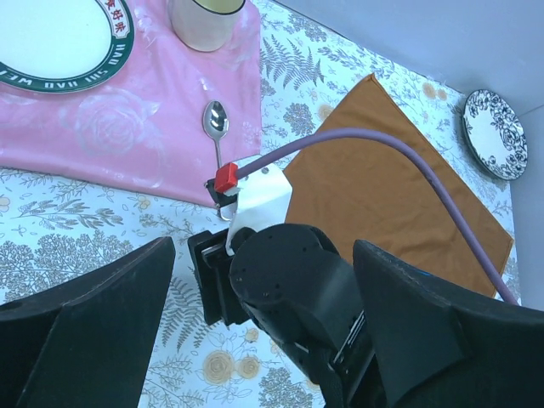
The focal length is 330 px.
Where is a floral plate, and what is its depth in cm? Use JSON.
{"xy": [494, 131], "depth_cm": 76.4}
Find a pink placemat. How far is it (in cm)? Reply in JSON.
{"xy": [129, 133], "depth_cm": 42.3}
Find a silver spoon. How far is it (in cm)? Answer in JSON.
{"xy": [214, 118], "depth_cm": 46.3}
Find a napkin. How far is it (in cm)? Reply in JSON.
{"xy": [358, 190], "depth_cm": 56.5}
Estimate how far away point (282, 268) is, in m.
0.189
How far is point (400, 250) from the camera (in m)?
0.575
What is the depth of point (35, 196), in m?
0.371
